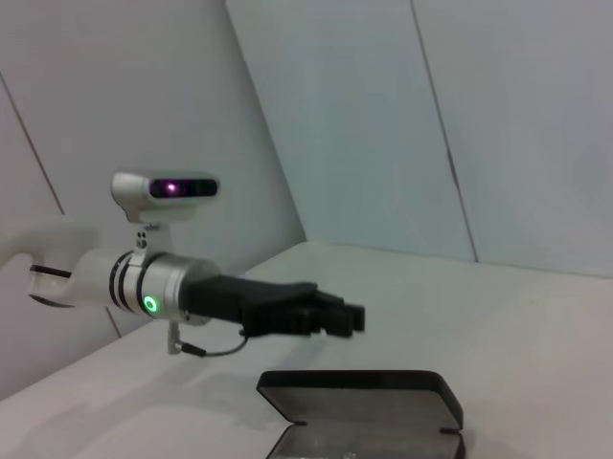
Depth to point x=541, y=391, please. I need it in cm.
48.6 cm.
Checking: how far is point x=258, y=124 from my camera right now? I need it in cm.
100.5 cm.
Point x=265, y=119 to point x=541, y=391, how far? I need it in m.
0.654 m.
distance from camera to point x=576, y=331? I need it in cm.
55.5 cm.
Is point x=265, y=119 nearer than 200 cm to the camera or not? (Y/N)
Y.
